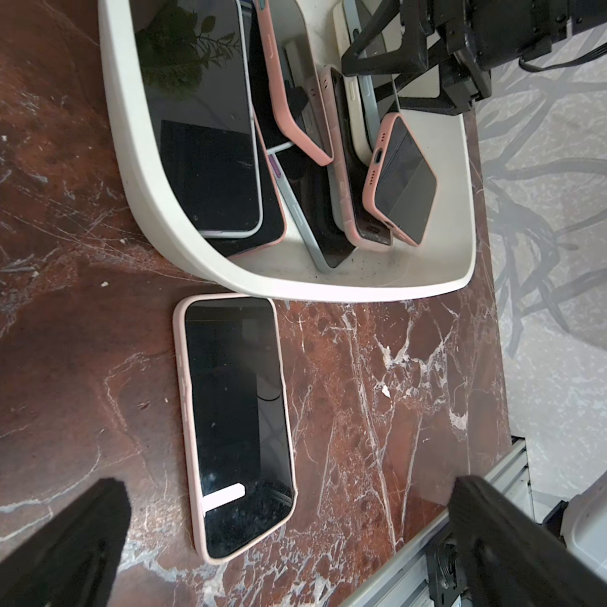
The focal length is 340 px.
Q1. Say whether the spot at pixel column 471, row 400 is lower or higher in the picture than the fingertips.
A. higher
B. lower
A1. A.

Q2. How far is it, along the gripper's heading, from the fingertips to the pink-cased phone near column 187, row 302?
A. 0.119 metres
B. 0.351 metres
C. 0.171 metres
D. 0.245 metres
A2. A.

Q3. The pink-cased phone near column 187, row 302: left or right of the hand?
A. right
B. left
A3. B.

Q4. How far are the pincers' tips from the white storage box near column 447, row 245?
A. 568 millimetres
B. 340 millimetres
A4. B.

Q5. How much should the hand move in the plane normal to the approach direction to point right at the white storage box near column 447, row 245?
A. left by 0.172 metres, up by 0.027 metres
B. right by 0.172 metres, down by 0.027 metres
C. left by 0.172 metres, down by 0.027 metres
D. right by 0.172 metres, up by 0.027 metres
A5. B.

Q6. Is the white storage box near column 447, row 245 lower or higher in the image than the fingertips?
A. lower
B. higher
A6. B.

